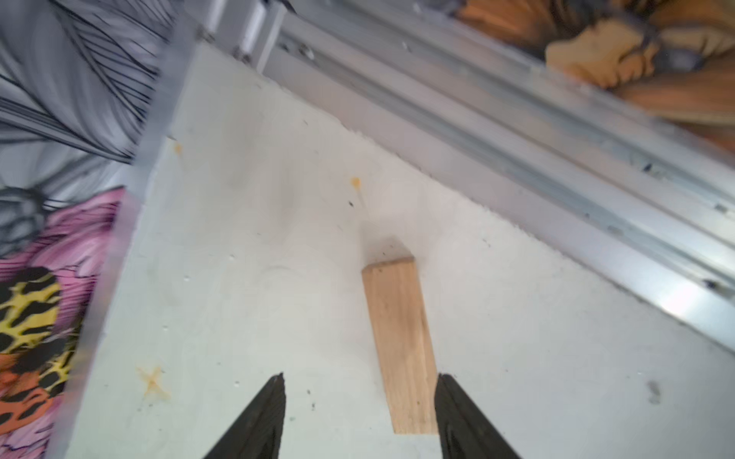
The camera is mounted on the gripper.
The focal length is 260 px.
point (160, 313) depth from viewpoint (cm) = 17.2
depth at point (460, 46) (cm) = 15.6
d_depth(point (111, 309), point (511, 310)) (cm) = 6.5
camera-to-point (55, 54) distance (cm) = 13.4
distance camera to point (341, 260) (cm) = 13.7
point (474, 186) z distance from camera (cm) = 13.2
